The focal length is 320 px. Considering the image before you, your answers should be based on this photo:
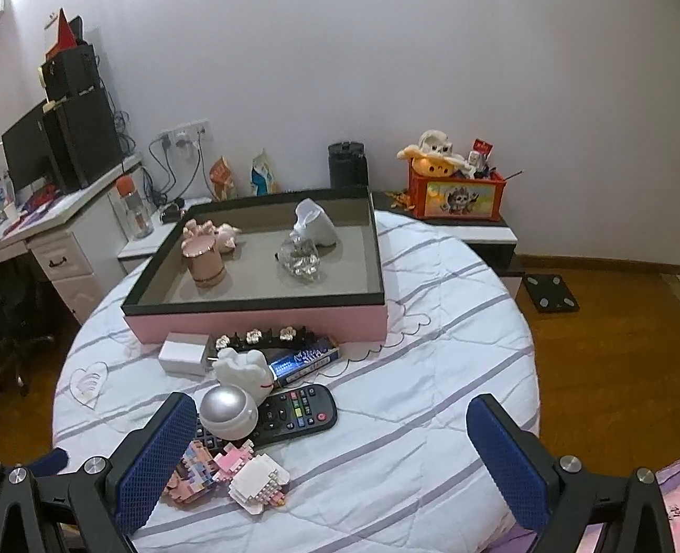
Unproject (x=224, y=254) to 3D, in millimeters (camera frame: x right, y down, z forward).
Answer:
(-165, -34, 442)

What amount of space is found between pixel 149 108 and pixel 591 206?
207.4 cm

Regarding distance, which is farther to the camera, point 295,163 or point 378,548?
point 295,163

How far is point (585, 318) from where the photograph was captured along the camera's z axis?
1.194 m

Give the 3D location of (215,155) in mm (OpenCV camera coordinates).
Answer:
(-504, -507, 1201)

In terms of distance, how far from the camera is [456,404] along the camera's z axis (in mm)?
244

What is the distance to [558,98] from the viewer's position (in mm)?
960

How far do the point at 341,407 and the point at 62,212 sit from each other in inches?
42.79

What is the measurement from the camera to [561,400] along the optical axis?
91.0cm

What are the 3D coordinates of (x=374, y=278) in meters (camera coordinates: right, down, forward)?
(0.038, 0.002, 0.365)

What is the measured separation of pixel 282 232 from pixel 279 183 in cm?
88.6

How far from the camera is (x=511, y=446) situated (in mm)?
72

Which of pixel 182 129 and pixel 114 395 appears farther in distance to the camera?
pixel 182 129

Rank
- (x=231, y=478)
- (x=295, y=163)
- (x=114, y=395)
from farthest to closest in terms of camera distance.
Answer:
(x=295, y=163) → (x=114, y=395) → (x=231, y=478)

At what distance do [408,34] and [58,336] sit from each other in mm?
2241

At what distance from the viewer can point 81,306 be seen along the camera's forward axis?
1002 millimetres

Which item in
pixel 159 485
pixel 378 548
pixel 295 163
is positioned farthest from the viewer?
pixel 295 163

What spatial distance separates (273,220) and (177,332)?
0.235m

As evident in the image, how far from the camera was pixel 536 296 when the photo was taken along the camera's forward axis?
130.2 cm

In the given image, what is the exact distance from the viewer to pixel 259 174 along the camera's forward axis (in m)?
1.103

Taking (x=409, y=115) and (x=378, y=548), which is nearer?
(x=378, y=548)

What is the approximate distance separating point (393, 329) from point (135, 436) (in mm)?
270

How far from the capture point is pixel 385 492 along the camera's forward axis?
0.191m
